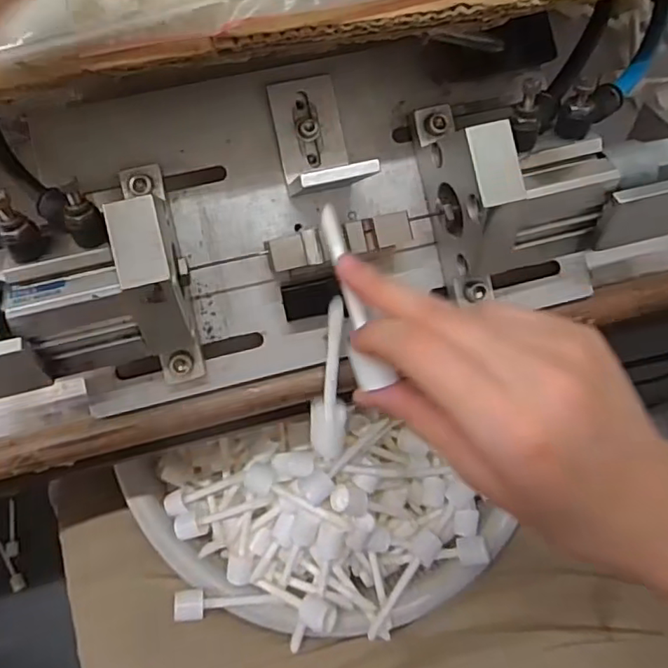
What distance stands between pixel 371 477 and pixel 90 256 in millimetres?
287

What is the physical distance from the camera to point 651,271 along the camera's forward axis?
35.8 centimetres

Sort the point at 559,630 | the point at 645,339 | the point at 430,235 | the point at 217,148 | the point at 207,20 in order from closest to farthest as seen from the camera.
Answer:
the point at 207,20
the point at 217,148
the point at 430,235
the point at 559,630
the point at 645,339

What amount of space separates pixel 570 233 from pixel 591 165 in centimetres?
3.8

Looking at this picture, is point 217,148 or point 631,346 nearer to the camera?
point 217,148

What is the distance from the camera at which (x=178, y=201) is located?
283 mm

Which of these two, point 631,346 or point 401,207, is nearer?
point 401,207

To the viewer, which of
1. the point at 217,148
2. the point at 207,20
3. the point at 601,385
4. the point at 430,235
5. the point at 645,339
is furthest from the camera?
the point at 645,339

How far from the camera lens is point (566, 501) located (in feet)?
0.677

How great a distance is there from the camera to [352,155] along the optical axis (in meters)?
0.293

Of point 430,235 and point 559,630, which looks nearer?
point 430,235

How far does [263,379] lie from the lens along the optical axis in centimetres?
31.1

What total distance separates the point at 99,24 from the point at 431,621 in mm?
443

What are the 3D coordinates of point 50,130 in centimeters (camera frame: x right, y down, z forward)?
(-15.3, -10.9, 27.6)

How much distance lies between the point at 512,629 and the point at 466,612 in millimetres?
30

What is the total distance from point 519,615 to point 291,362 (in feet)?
0.871

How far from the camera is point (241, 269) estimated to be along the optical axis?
295mm

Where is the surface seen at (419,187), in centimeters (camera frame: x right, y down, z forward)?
(4.6, -8.2, 30.3)

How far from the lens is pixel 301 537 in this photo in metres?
0.445

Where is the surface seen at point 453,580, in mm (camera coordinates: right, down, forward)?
(84, 172, 472)

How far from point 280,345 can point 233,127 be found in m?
0.119

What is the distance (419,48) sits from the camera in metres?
0.291

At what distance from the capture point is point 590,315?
1.116ft
